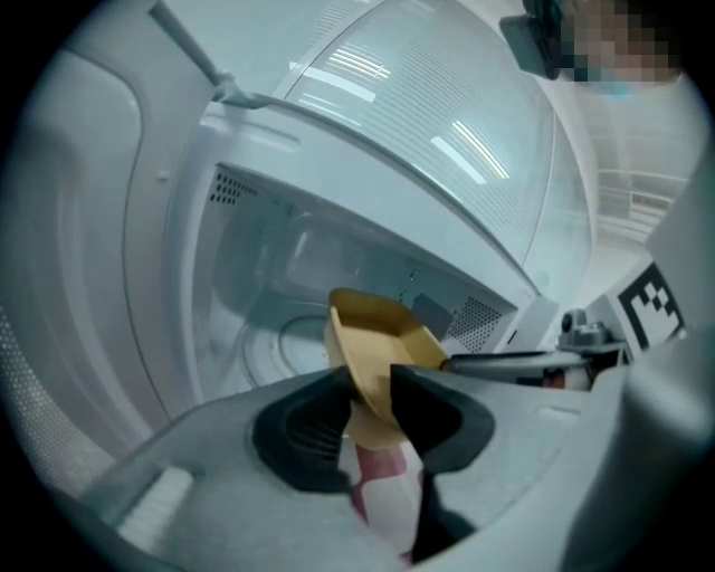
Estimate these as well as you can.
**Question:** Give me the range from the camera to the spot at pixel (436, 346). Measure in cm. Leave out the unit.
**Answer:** 16.0

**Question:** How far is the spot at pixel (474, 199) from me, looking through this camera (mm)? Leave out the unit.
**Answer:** 486

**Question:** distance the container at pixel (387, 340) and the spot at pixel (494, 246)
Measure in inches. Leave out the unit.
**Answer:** 5.4

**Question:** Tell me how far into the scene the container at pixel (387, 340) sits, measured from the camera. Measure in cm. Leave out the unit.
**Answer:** 18.1

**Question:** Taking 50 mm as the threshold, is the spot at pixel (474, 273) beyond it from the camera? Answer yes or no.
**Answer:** Yes.

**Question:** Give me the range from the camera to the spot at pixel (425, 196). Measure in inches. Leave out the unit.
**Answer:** 3.1

